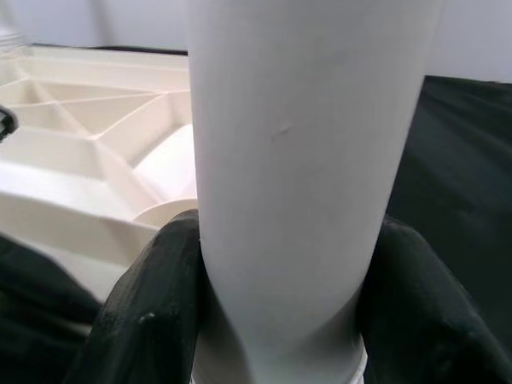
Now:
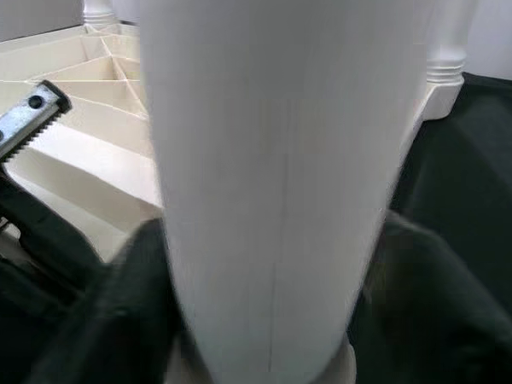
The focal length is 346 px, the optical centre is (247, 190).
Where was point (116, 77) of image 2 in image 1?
[38, 100]
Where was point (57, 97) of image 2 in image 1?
[3, 116]
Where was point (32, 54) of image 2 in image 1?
out of view
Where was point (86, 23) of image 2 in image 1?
out of view
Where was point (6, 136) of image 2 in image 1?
out of view
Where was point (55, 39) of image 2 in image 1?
out of view
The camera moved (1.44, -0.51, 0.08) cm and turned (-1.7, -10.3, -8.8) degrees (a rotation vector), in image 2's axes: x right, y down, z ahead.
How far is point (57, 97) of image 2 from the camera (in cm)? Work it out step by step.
In image 1: (3, 116)
Lens distortion: small
With the camera's turn undone = (3, 116) rotated by (1.7, 10.3, 8.8) degrees = (98, 84)
Disparity in x = 98 − 57 = 41 px
Pixels from centre = 98 − 247 = -149 px
Depth = (focal length × move right − pixels from centre × move ahead) ÷ disparity = (346 × 1.44 − (-149) × 0.08) ÷ 41 = (498.24 − (-11.92)) ÷ 41 = 510.16 ÷ 41 = 12.4 cm
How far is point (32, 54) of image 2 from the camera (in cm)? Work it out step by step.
In image 1: out of view, so can't triangulate
Depth ≈ 42.5 cm
